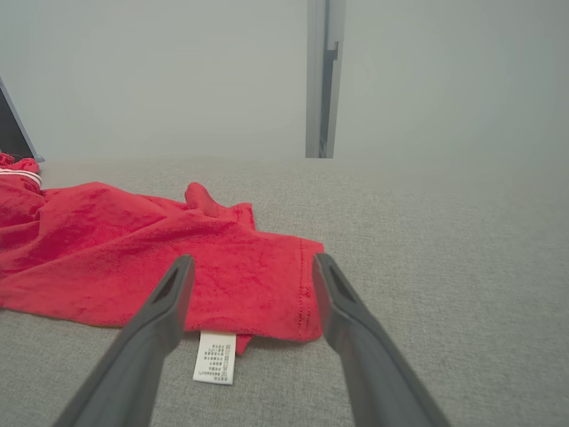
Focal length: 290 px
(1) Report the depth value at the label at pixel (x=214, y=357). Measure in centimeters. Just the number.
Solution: 17.3
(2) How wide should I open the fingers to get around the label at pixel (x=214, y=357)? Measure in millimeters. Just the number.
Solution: 23
